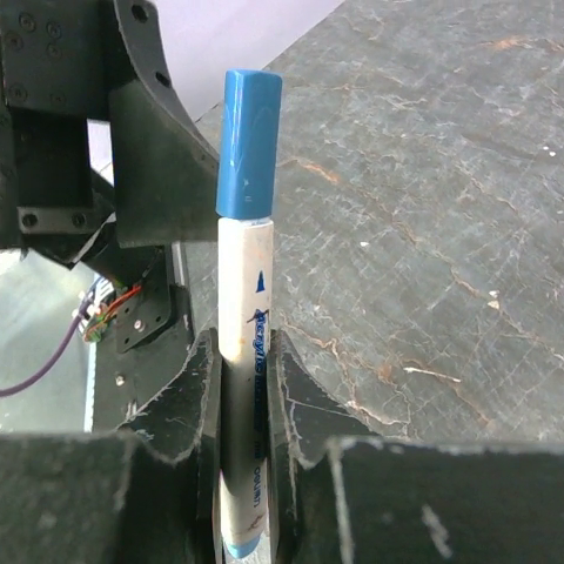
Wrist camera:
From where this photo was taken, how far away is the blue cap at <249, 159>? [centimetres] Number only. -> 10.5
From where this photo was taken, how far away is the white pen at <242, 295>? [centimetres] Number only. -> 11.3
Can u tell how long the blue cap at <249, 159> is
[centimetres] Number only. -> 3.0
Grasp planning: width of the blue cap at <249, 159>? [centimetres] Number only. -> 1.1
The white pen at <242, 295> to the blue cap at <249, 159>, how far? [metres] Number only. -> 0.030
